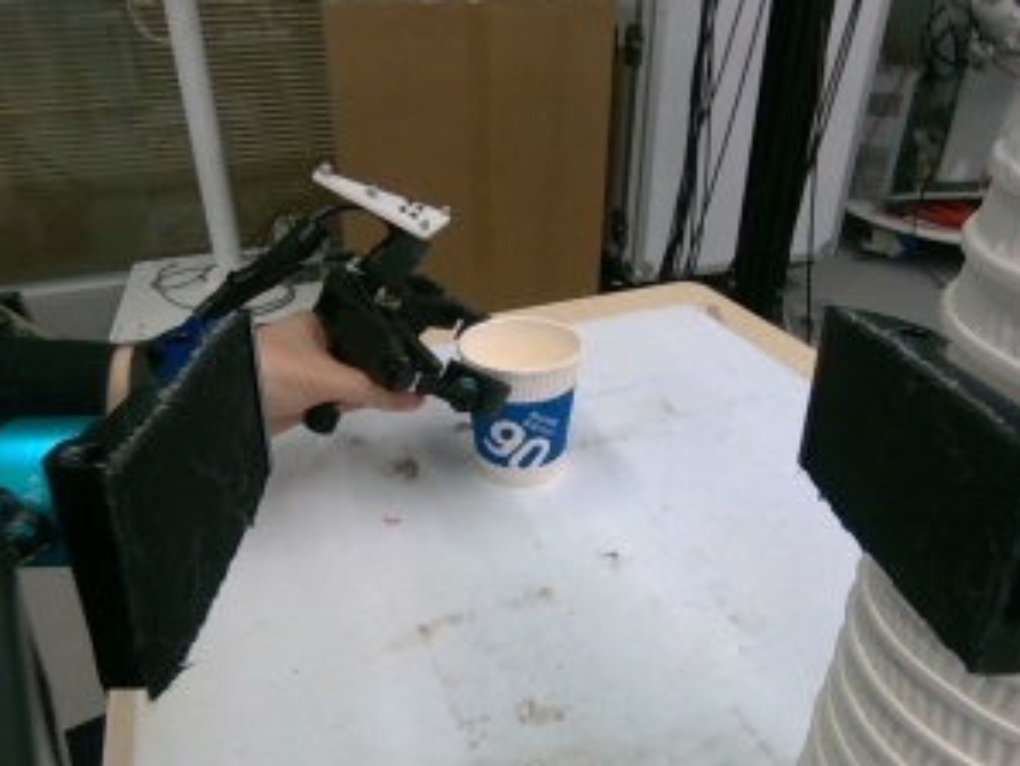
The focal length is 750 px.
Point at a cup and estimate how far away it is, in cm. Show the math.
Position in the image: (530, 437)
Opposite edges: (518, 317), (518, 486)
Apparent span = 486 − 317 = 169 px
Physical span ≈ 11.3 cm
Depth = focal length × physical span ÷ apparent span = 750 × 11.3 ÷ 169 = 50.1 cm
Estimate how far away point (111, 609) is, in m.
0.07
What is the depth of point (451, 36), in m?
1.79
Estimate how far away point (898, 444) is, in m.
0.09
